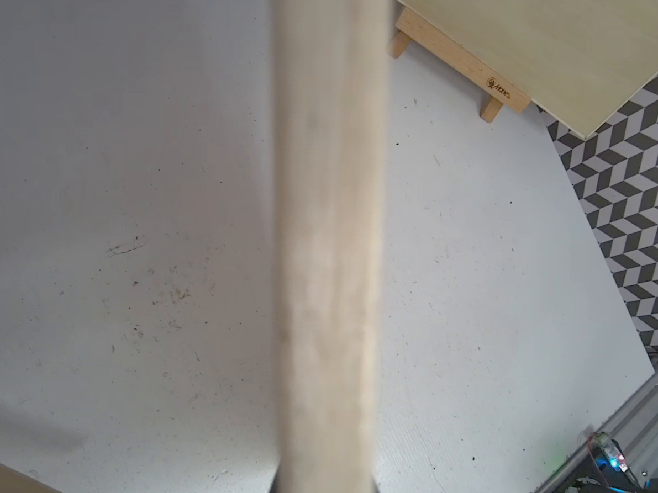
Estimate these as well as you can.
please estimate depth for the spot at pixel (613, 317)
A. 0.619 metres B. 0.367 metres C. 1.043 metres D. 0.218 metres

A

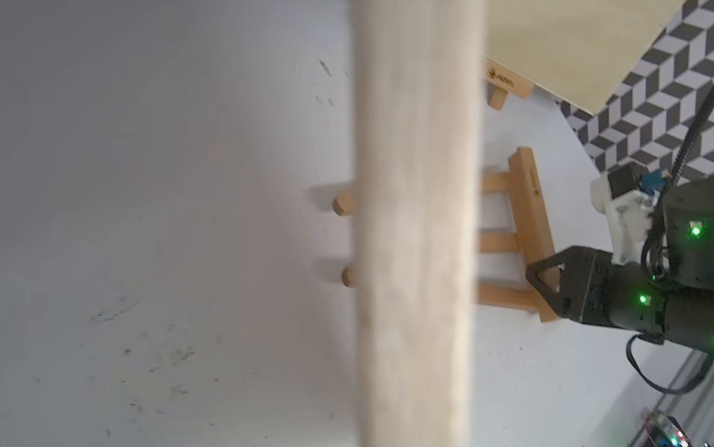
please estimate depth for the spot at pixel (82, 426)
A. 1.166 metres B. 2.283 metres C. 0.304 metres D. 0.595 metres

C

